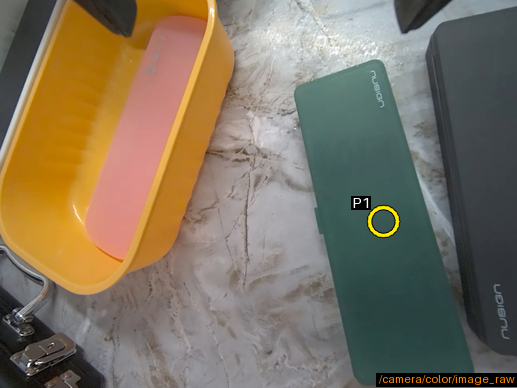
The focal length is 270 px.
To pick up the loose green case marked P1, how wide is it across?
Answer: about 7 centimeters
